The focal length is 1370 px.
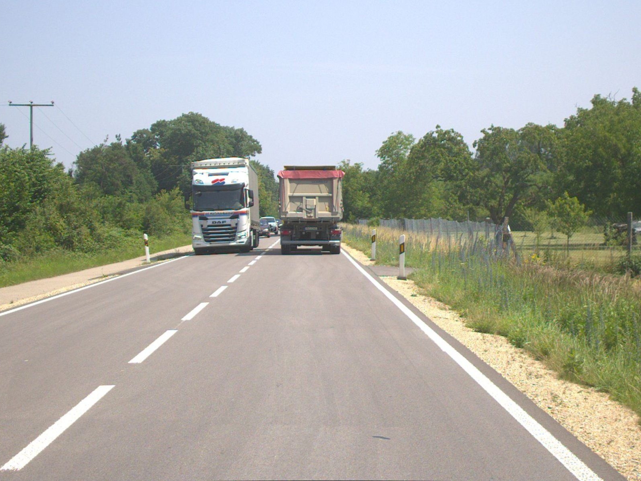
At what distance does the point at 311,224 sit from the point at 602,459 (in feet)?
152

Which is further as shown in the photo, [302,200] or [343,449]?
[302,200]

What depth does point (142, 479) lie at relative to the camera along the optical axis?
7954 millimetres

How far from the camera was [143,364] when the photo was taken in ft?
46.6

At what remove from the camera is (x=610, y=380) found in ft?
43.3

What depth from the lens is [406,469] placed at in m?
8.35

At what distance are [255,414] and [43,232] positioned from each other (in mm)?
40669

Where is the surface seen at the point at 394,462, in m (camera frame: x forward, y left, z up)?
(8.67, -0.46, -1.39)

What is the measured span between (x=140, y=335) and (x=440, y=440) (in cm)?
904

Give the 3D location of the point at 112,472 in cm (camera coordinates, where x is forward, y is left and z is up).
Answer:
(814, 123, -136)

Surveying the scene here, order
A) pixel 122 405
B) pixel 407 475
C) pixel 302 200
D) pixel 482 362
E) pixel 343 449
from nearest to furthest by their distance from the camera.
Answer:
pixel 407 475
pixel 343 449
pixel 122 405
pixel 482 362
pixel 302 200

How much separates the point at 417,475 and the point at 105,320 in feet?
42.5

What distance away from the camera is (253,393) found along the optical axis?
464 inches

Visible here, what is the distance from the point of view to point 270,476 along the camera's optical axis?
813 cm

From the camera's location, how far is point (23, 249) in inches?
1857

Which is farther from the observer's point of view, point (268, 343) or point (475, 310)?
point (475, 310)

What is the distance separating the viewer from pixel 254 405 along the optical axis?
11129 mm

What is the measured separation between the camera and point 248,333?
58.4ft

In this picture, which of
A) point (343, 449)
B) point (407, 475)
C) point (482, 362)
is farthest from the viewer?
point (482, 362)

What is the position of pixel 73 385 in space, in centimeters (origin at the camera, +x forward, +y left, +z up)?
(1254, 226, -132)

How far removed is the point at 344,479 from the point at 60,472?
1697 mm

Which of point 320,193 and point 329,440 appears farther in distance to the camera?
point 320,193

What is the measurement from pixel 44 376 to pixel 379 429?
4730 mm
